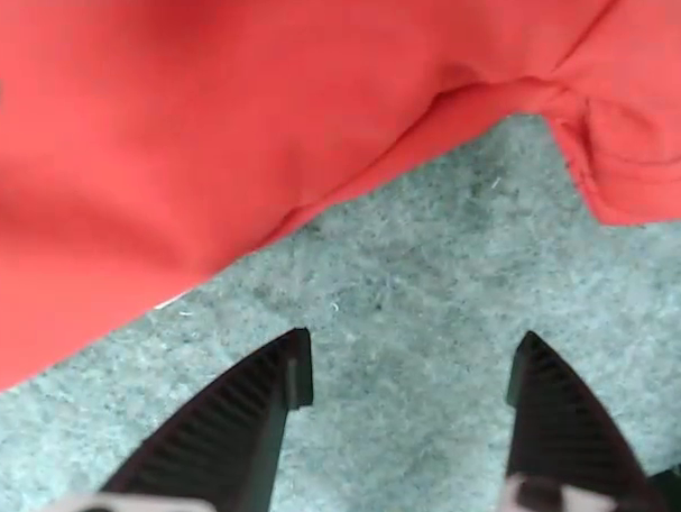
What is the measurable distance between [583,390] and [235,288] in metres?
0.094

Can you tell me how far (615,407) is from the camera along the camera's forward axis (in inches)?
7.22

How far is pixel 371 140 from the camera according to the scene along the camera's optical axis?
0.390ft

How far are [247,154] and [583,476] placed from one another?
92 mm

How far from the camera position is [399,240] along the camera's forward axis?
0.142 meters

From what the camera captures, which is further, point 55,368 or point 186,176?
point 55,368

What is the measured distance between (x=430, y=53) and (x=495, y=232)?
55 mm

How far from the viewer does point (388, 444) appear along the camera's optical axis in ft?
0.616

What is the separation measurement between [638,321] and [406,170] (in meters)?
0.096

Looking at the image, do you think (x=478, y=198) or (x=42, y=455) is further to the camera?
(x=42, y=455)

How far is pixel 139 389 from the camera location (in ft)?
0.547

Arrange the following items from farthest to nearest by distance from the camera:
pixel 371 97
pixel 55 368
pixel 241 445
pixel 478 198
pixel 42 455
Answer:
pixel 42 455
pixel 55 368
pixel 478 198
pixel 371 97
pixel 241 445

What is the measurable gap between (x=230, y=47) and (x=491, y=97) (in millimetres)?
60

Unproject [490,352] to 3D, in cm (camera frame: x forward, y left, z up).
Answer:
(16.6, -4.9, -3.1)

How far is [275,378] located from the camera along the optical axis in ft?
0.360

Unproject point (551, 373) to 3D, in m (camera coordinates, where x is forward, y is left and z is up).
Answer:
(0.110, -0.046, -0.025)

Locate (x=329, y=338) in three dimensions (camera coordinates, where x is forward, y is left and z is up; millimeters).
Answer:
(159, 4, -26)

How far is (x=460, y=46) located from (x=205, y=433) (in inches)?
3.69

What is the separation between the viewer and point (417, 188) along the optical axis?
13.4 cm

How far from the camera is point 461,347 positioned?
164 millimetres

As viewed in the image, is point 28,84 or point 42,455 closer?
point 28,84

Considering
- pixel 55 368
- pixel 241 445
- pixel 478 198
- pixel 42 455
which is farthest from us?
pixel 42 455

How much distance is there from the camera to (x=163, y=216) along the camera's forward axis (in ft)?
0.404
